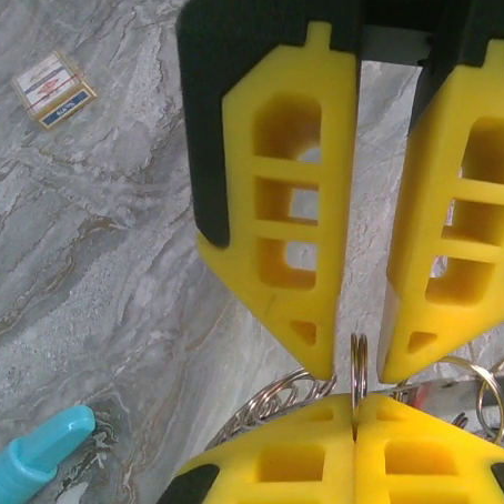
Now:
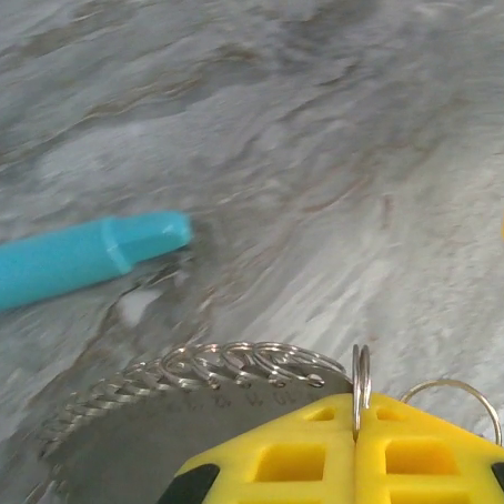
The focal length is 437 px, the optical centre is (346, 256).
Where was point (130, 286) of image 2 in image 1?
[62, 486]
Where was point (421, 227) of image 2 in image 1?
hidden
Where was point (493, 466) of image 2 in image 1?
on the gripper
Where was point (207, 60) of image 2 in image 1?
[73, 242]
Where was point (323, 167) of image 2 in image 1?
[193, 300]
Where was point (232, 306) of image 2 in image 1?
[151, 468]
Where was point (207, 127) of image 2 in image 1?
[89, 305]
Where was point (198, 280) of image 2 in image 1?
[116, 455]
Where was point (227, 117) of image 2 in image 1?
[103, 288]
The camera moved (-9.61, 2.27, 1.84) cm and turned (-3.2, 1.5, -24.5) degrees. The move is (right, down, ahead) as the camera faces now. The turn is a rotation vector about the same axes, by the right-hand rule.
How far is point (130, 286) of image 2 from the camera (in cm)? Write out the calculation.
In image 1: (62, 486)
Lens distortion: small
With the camera's turn undone = (62, 486) rotated by (3.2, -1.5, 24.5) degrees = (-14, 321)
Shift in x = -14 - 130 = -144 px
Pixels from centre = -14 - 346 = -360 px
Depth = (focal length × move right - pixels from centre × move ahead) / shift = (437 × (-9.61) - (-360) × 1.84) / (-144) = (-4199.57 - (-662.4)) / (-144) = -3537.17 / (-144) = 24.6 cm
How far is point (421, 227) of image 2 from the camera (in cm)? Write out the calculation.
In image 1: hidden, so can't triangulate
Depth ≈ 25.4 cm
